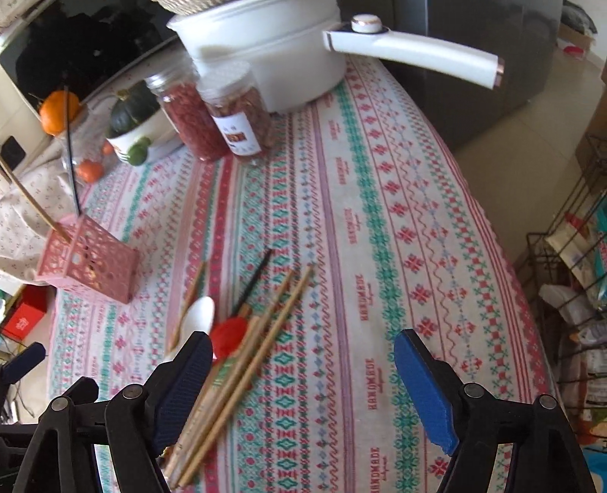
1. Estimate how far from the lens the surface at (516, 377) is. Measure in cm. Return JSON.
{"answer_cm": 16.1}
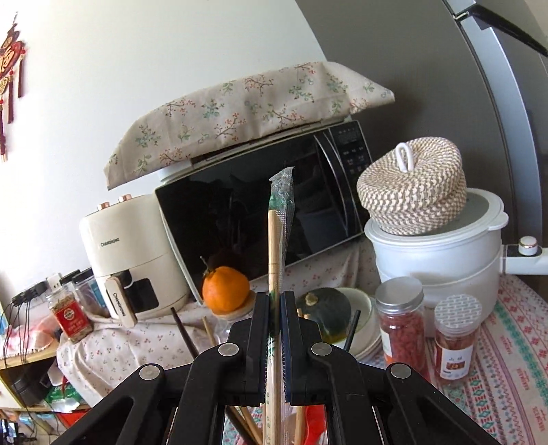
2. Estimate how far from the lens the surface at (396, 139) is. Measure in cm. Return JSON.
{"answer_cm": 63.6}
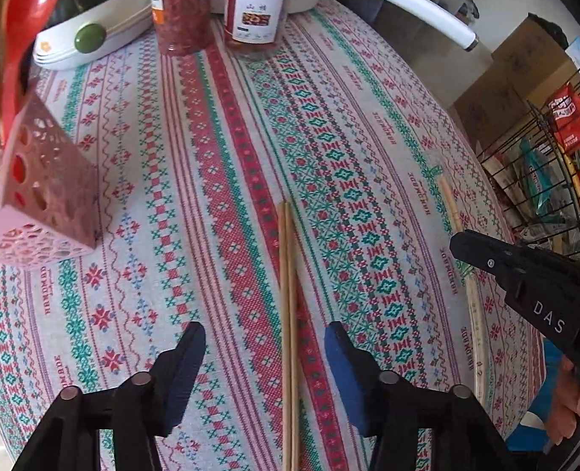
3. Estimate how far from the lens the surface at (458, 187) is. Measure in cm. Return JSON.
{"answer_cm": 22.7}
